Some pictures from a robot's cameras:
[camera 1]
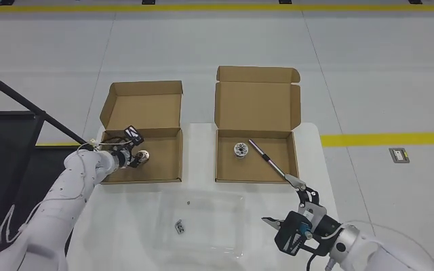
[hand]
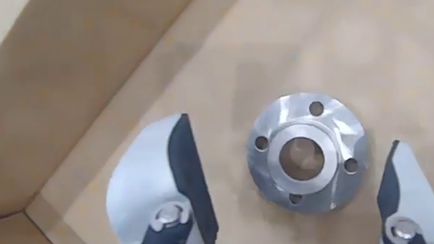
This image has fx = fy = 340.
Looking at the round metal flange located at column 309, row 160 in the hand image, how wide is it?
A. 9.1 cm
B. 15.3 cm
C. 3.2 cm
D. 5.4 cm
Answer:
D.
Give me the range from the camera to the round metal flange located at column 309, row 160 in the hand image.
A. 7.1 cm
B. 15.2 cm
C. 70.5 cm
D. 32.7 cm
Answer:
B.
